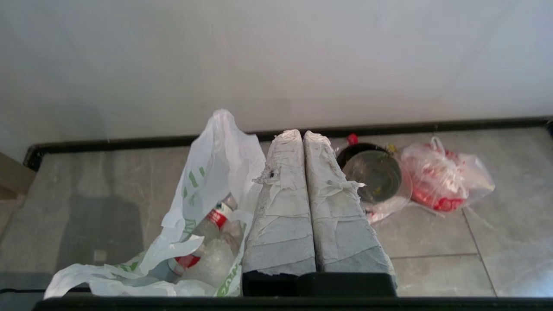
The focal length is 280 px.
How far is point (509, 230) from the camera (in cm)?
70.5
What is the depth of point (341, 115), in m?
0.80
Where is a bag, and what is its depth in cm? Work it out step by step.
Location: (450, 176)
Edge pixels: (433, 137), (458, 207)
Size in pixels = √((458 - 433)² + (207 - 137)²) = 74 px
True size ≈ 18.8 cm
Depth = focal length × true size / size in pixels = 280 × 18.8 / 74 = 71.1 cm
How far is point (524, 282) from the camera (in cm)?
64.3
